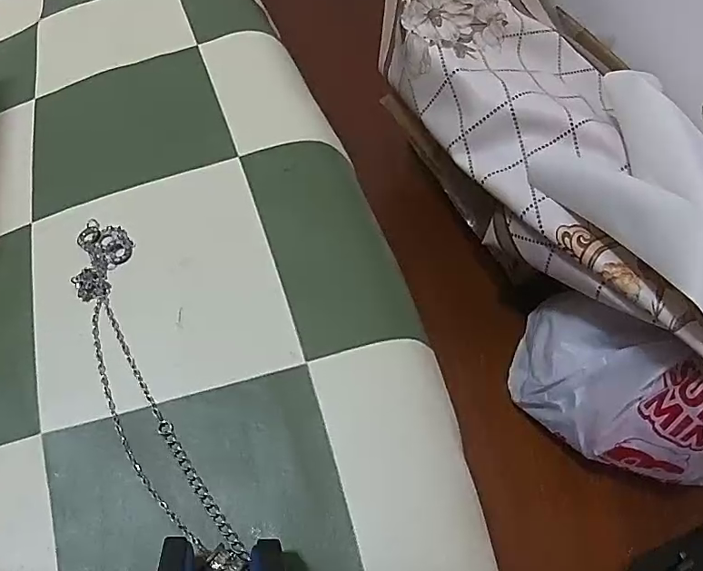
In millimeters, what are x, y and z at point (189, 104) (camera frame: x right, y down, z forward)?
(-58, -72, 203)

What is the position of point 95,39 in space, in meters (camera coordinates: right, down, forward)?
(-0.114, -0.127, 0.236)

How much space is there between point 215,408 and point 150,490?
0.027m

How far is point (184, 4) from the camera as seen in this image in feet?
0.816

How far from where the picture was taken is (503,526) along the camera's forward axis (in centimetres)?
54.0

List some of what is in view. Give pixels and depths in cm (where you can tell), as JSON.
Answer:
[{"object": "plastic bag", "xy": [634, 414], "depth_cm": 47.6}, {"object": "silver chain necklace", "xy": [134, 423]}]

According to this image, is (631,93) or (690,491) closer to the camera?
(631,93)

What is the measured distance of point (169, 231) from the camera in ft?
0.555

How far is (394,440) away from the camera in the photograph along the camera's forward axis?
0.136 m

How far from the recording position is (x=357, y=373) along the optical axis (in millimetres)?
145

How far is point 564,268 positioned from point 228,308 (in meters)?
0.417

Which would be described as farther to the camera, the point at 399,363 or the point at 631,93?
the point at 631,93

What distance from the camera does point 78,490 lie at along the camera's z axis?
0.408ft

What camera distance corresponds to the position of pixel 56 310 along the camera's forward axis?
0.153 metres

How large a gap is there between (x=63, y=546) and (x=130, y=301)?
73 mm

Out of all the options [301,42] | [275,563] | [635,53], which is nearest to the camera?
[275,563]

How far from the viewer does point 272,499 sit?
126 millimetres

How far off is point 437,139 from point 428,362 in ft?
1.583
